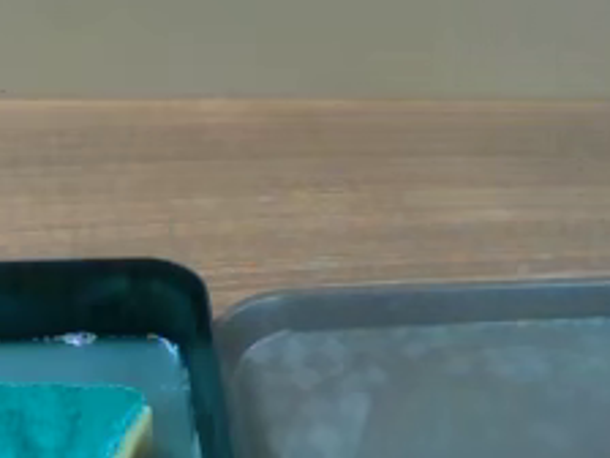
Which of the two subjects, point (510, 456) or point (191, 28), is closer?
point (510, 456)

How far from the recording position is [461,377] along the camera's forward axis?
1.266ft

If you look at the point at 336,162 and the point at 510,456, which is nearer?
the point at 510,456

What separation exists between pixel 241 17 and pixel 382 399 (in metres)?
0.322

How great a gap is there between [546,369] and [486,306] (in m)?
0.042

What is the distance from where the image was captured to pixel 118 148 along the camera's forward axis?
534 millimetres

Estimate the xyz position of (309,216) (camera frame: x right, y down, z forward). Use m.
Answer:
(0.001, -0.007, 0.489)

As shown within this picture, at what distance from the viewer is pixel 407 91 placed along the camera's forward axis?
2.152 feet

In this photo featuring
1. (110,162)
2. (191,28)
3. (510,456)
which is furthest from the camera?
(191,28)

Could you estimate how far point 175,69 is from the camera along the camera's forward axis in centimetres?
60.5

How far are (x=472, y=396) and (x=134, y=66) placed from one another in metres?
0.341

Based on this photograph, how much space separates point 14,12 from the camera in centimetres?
55.9

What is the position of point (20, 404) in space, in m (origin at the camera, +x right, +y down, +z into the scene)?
(-0.097, 0.060, 0.299)

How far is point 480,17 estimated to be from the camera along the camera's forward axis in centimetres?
63.8

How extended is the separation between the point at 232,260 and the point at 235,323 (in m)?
0.063

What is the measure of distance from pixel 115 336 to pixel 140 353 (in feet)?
0.049

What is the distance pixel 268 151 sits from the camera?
1.809ft

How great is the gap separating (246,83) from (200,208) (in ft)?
0.551

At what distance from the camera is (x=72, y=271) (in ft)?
1.180

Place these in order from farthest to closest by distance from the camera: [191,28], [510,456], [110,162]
[191,28], [110,162], [510,456]

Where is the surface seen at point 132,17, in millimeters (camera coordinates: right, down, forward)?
(-116, -141, 579)

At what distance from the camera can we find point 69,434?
0.292m
